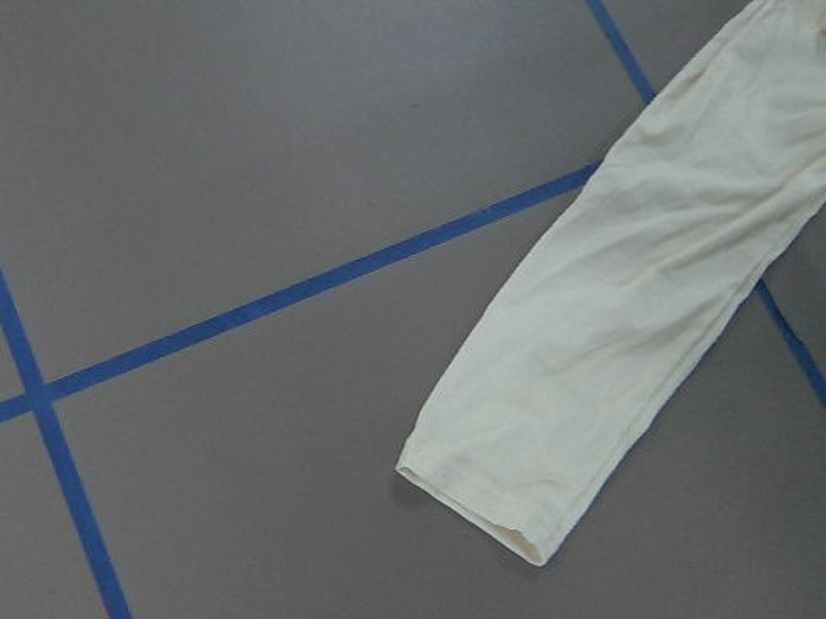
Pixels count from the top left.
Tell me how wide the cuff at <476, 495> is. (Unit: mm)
23 millimeters
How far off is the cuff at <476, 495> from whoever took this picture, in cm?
41.2 centimeters
